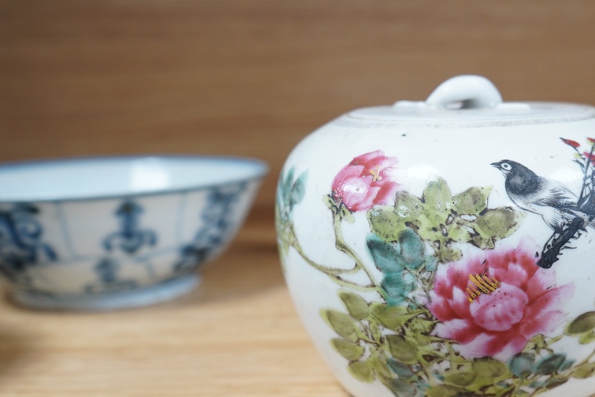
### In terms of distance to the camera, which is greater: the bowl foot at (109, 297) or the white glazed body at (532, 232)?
bowl foot

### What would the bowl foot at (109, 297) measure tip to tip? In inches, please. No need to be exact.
3

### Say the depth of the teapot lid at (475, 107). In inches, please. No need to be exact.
14

